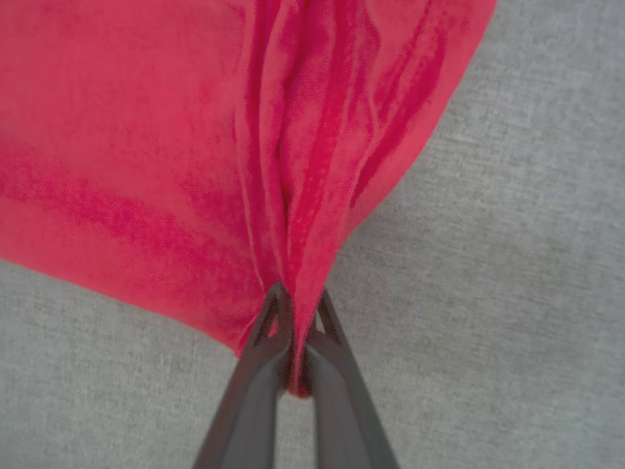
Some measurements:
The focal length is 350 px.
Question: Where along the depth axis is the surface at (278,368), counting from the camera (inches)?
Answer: About 2.8 inches

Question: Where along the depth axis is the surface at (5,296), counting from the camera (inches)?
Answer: About 4.6 inches

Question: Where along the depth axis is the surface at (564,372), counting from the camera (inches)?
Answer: About 4.6 inches

